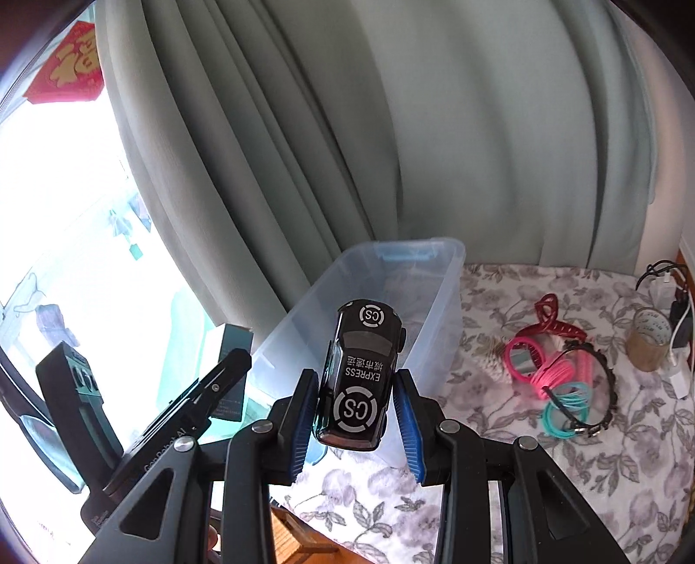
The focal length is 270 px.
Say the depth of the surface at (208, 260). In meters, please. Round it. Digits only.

0.29

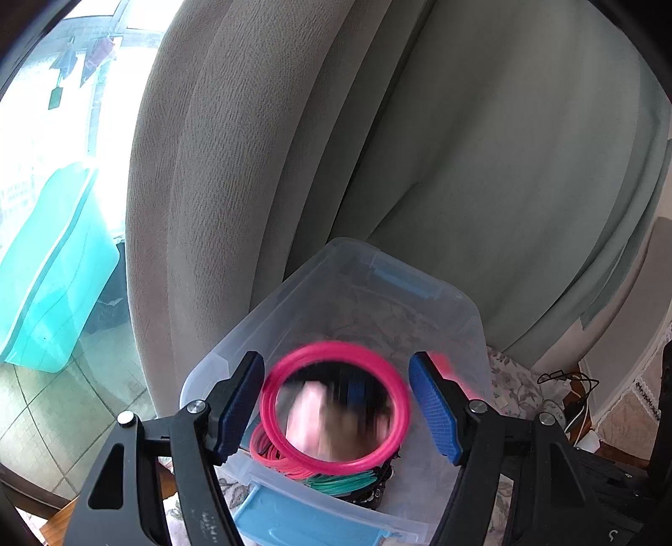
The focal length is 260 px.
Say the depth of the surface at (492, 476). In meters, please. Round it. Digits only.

0.04

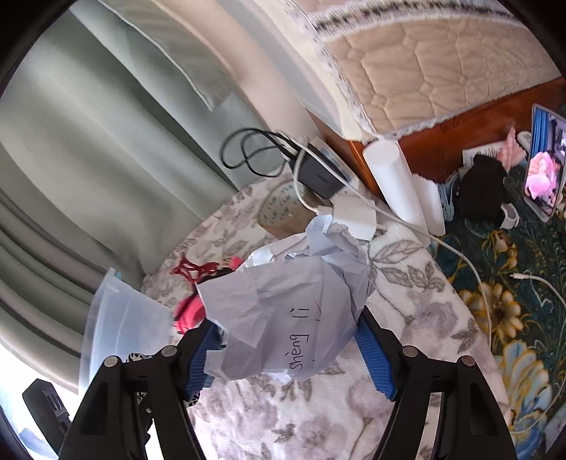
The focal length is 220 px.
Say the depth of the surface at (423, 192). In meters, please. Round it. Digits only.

0.21

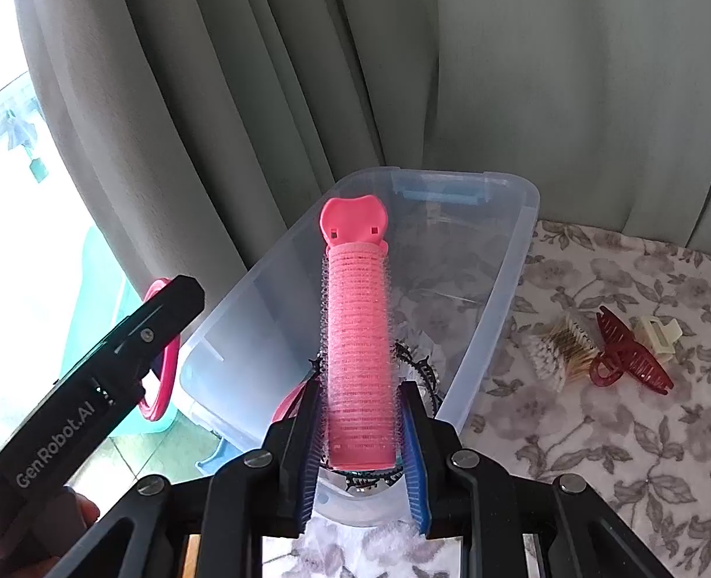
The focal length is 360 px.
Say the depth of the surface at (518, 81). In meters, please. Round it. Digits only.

0.32

